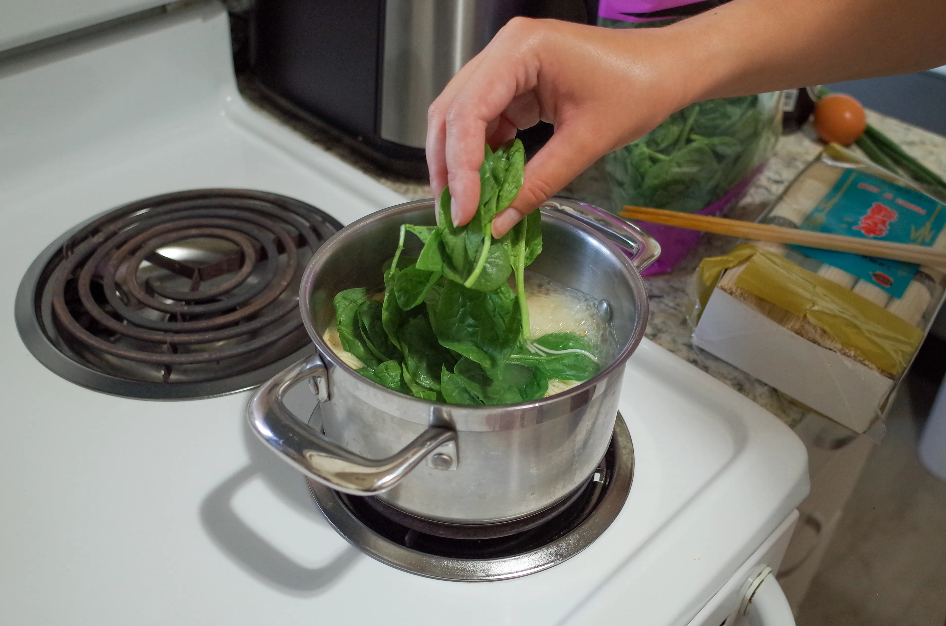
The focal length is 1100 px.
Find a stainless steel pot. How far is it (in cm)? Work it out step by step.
Pixel: (460, 435)
Opposite edges: (284, 458), (644, 307)
Apparent size = sqrt((644 - 284)^2 + (458 - 307)^2) = 390 px
Actual size: about 21.9 cm
Distance = focal length * actual size / apparent size = 1100 * 21.9 / 390 = 61.8 cm
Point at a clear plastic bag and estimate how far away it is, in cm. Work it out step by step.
Pixel: (694, 159)
Opposite edges: (615, 208), (779, 93)
Apparent size = sqrt((779 - 615)^2 + (208 - 93)^2) = 200 px
Actual size: about 15.7 cm
Distance = focal length * actual size / apparent size = 1100 * 15.7 / 200 = 86.3 cm
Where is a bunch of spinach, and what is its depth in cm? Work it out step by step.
Pixel: (463, 306)
Opposite edges: (423, 397), (521, 144)
Apparent size = sqrt((521 - 423)^2 + (397 - 144)^2) = 271 px
Actual size: about 16.0 cm
Distance = focal length * actual size / apparent size = 1100 * 16.0 / 271 = 64.9 cm
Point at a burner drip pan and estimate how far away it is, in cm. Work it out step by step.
Pixel: (175, 294)
Opposite edges: (22, 331), (339, 226)
Apparent size = sqrt((339 - 22)^2 + (331 - 226)^2) = 334 px
Actual size: about 24.4 cm
Distance = focal length * actual size / apparent size = 1100 * 24.4 / 334 = 80.4 cm
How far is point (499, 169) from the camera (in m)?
0.624
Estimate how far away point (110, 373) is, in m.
0.749
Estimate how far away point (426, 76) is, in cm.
88.6
